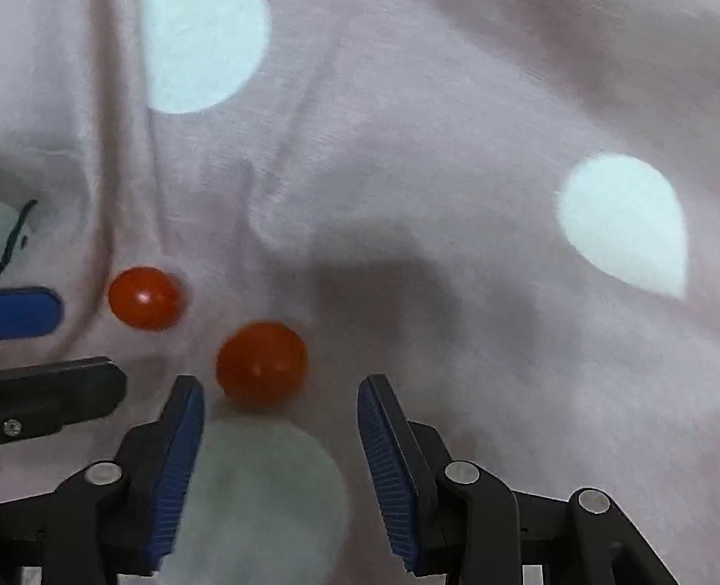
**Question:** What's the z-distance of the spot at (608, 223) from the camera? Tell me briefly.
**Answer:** About 16.5 centimeters from the camera.

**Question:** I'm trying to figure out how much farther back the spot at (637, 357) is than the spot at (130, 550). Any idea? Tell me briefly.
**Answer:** Depth difference is 7.5 centimeters.

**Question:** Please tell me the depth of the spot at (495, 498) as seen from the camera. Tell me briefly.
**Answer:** Depth: 7.5 centimeters.

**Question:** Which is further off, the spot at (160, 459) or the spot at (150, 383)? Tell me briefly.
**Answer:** The spot at (150, 383) is more distant.

